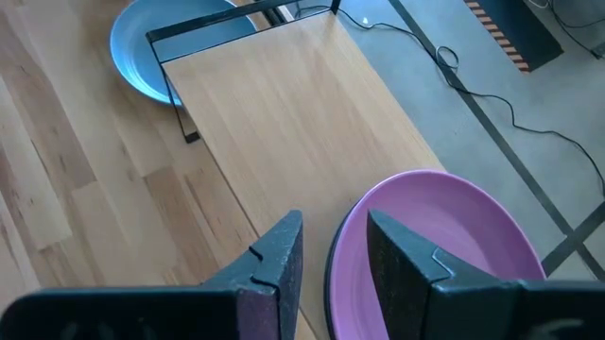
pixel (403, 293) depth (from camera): 7.4 cm.
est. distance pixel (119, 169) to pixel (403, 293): 40.0 cm.
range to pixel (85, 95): 39.7 cm.
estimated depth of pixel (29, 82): 38.5 cm.
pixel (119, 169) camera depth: 37.8 cm.
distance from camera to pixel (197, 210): 38.6 cm.
